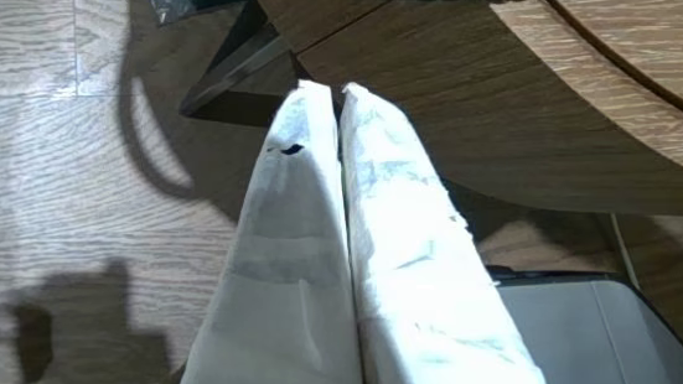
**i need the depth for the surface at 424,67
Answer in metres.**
0.267 m.

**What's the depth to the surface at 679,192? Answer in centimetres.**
26.3 cm.

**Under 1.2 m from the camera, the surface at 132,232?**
Yep.

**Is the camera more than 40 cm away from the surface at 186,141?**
Yep.

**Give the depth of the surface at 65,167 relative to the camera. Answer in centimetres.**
74.8 cm.

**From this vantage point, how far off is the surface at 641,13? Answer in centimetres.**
24.4 cm.

